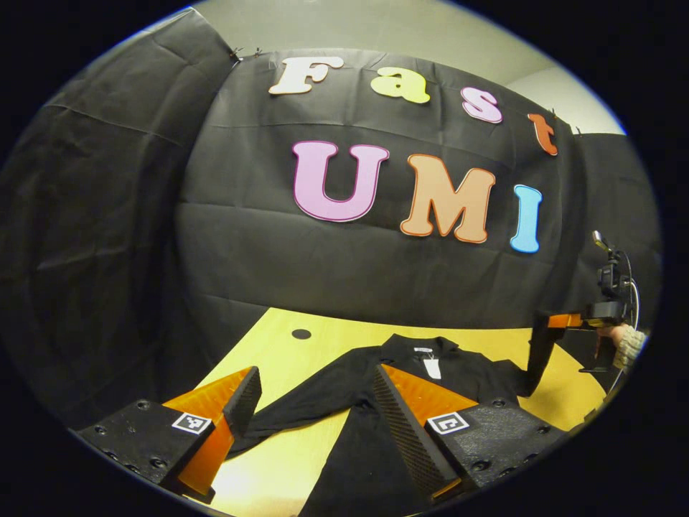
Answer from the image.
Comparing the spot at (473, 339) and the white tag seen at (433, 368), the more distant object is the spot at (473, 339).
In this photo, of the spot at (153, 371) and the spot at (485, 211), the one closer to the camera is the spot at (153, 371).
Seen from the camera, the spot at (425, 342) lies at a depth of 22.2in.
